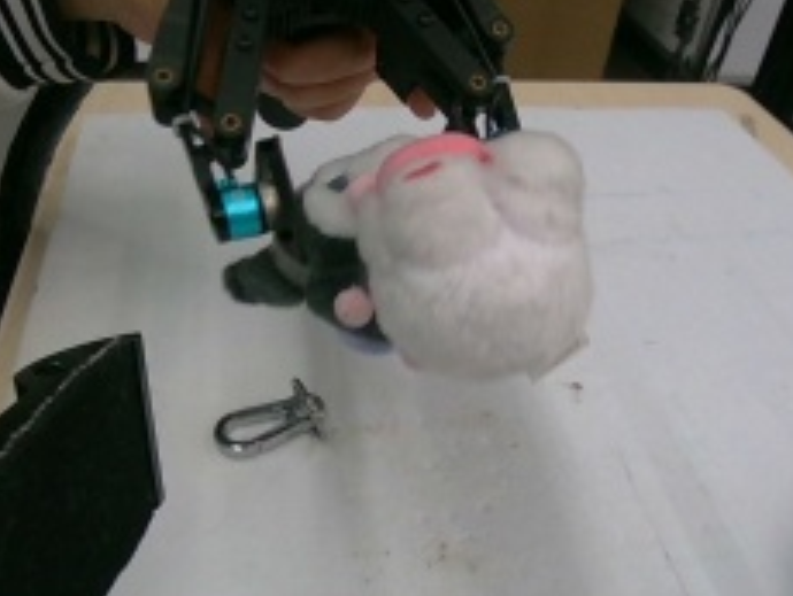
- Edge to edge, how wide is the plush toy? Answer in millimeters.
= 50
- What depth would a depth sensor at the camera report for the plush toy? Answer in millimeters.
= 148
